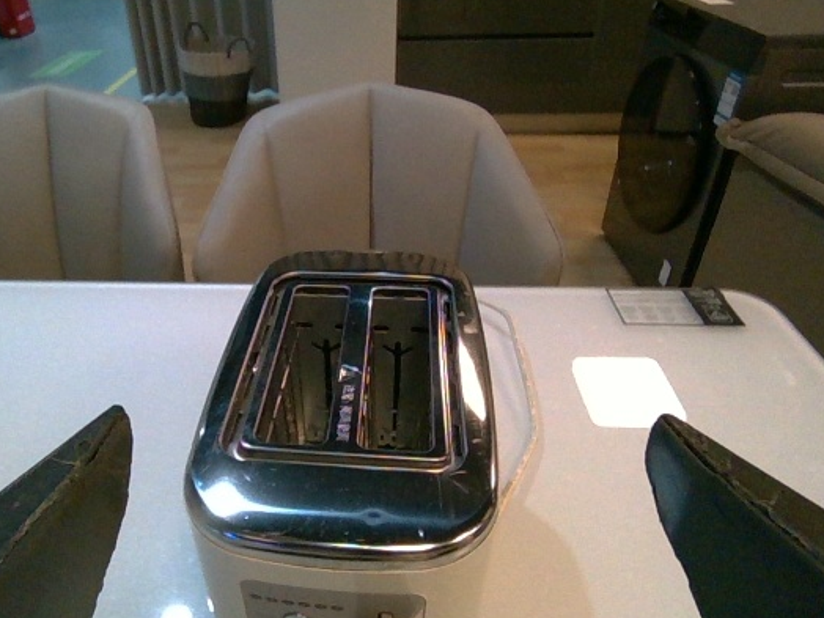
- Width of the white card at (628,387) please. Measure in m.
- ~0.093 m
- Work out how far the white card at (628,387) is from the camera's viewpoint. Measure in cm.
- ~61.4 cm
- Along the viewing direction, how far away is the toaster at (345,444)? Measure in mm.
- ~306 mm
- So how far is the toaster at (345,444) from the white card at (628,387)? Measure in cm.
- ~41.9 cm
